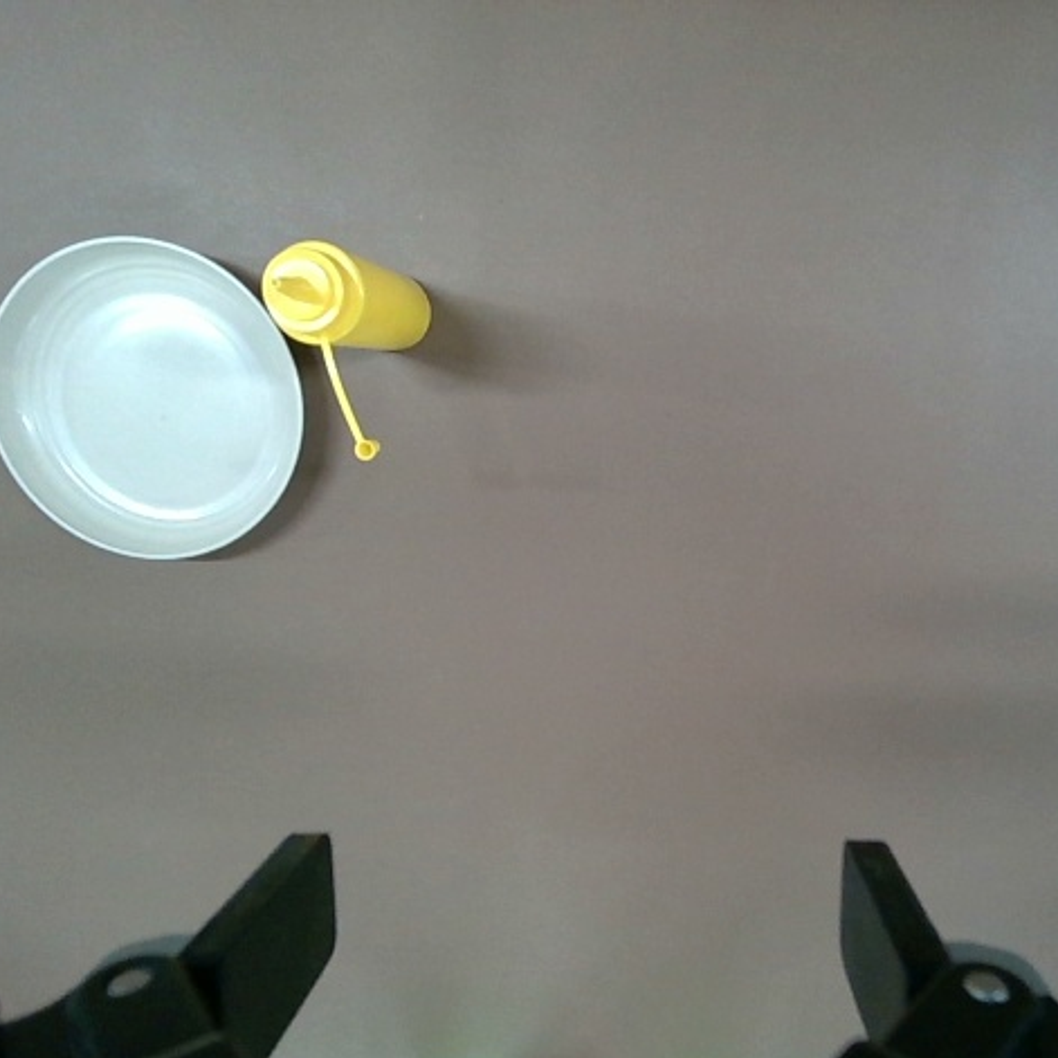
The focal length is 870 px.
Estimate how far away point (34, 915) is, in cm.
63.6
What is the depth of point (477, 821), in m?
0.618
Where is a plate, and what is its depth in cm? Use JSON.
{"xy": [140, 376], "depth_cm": 55.3}
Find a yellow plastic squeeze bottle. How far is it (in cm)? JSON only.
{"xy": [329, 297], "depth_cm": 40.4}
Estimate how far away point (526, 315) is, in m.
0.547
